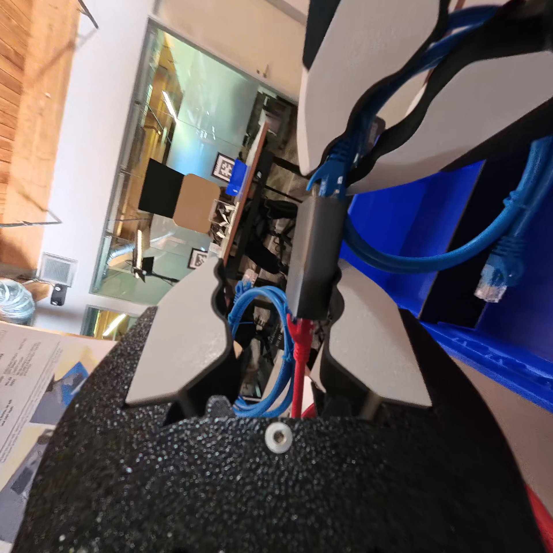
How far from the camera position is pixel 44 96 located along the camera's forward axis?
2.748 metres

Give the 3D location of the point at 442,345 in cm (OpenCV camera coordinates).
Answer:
(11.9, 5.0, 16.6)

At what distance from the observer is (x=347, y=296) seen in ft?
0.315

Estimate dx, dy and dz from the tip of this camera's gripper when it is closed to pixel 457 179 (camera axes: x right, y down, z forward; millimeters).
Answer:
(233, -116, 156)

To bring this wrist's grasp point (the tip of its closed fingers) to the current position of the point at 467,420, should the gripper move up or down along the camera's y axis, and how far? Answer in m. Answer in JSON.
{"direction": "down", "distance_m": 0.044}

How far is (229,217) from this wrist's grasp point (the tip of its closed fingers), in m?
1.884

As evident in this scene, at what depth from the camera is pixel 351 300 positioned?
94 millimetres

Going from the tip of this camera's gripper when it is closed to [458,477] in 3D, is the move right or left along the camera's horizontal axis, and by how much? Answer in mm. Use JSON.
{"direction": "right", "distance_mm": 36}

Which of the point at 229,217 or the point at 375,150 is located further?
the point at 229,217

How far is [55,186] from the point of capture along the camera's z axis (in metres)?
3.038

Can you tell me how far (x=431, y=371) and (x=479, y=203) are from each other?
20.8 cm

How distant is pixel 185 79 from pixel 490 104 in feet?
14.320

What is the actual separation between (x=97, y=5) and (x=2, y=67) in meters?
1.288

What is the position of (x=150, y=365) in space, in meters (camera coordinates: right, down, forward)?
(-0.037, 0.026, 0.068)

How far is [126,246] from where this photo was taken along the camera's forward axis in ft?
12.647

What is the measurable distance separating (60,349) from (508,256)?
611 millimetres

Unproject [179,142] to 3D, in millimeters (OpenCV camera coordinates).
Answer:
(-1391, -1931, 3341)

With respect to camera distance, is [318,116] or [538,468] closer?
[318,116]

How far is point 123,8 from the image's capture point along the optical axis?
9.161 feet

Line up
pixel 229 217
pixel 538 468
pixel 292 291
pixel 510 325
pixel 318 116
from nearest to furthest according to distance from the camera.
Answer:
pixel 318 116
pixel 292 291
pixel 538 468
pixel 510 325
pixel 229 217

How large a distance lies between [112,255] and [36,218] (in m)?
0.941

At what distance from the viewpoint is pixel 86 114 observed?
294.3 centimetres

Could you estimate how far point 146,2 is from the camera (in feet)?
9.287

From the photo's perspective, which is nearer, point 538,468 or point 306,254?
point 306,254

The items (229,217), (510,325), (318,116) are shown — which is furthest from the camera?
(229,217)

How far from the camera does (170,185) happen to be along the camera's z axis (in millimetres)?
1392

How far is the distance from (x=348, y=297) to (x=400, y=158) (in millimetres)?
63
